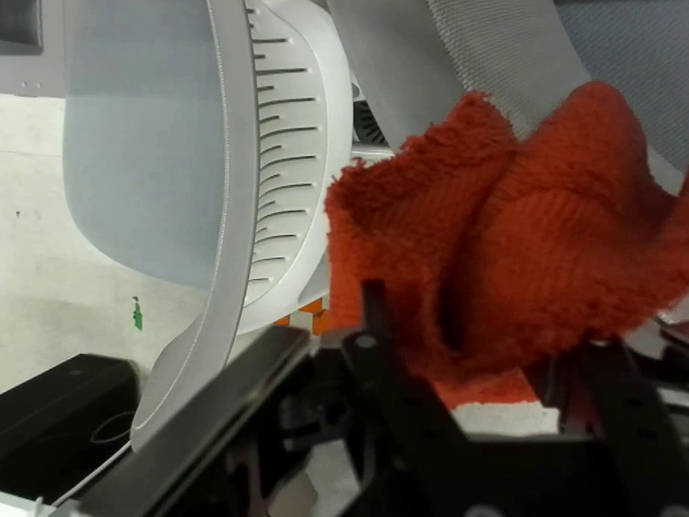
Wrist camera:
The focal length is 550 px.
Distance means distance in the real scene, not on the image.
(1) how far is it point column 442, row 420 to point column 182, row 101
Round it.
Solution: Point column 182, row 101 lies at a distance from point column 442, row 420 of about 84cm.
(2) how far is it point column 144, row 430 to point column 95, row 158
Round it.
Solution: Point column 95, row 158 lies at a distance from point column 144, row 430 of about 58cm.
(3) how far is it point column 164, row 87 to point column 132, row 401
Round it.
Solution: Point column 132, row 401 lies at a distance from point column 164, row 87 of about 97cm.
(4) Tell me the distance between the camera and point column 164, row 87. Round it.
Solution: Measured from the camera, point column 164, row 87 is 84cm away.
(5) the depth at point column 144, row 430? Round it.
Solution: The z-distance from the camera to point column 144, row 430 is 47cm.
